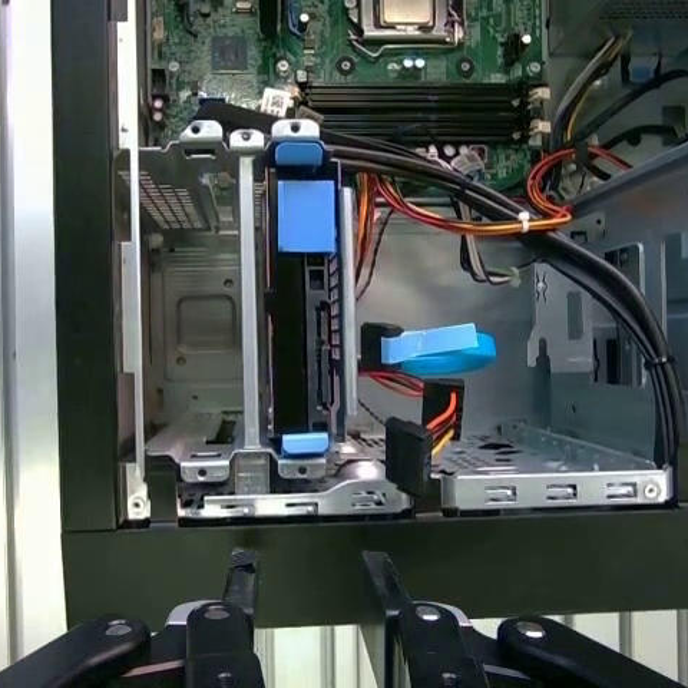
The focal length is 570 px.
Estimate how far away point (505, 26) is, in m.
0.351
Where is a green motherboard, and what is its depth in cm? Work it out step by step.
Location: (212, 50)
Opposite edges: (152, 71), (541, 71)
Apparent size = 541 - 152 = 389 px
True size ≈ 23.9 cm
Depth = focal length × true size / apparent size = 570 × 23.9 / 389 = 35.0 cm
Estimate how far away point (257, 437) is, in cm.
20.7
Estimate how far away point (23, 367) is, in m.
0.357
